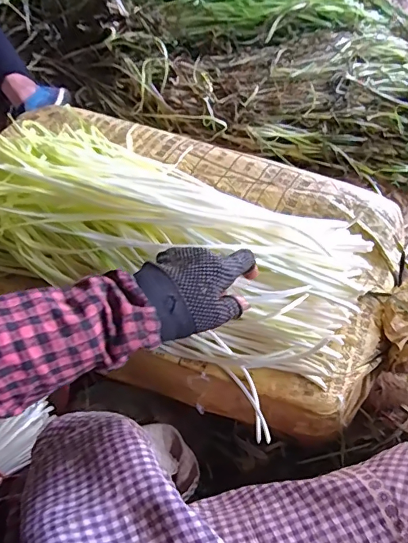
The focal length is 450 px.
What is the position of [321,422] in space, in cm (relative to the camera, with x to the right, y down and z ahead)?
(14.3, 18.4, 51.1)

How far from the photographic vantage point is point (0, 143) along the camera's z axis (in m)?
0.692

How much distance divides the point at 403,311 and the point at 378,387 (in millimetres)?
160

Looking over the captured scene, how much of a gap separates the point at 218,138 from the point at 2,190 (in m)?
0.425

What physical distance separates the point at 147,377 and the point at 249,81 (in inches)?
23.72

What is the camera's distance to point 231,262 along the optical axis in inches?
17.34

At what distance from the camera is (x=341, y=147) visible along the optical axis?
2.793 ft

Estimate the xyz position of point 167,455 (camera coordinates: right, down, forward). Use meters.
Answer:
(-0.038, 0.218, 0.520)

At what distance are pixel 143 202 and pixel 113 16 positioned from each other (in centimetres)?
66.0

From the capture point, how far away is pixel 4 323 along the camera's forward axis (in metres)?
0.368

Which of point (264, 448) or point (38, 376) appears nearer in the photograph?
point (38, 376)

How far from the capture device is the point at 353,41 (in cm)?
90.2

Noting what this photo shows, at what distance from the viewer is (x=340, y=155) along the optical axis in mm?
853

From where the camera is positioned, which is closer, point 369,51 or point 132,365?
point 132,365

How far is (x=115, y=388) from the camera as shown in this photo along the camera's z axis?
2.279ft

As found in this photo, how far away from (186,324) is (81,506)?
0.169m

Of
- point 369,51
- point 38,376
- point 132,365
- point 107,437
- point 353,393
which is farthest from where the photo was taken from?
point 369,51

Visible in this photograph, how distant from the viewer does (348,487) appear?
0.335m

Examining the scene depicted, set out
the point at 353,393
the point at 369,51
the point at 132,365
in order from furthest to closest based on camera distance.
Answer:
the point at 369,51 > the point at 132,365 > the point at 353,393

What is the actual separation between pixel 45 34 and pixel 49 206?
719 millimetres

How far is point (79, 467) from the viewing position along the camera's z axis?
396 millimetres

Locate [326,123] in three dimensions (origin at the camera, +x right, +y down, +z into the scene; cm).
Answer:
(23.7, -26.9, 85.5)

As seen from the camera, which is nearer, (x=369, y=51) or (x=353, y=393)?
(x=353, y=393)
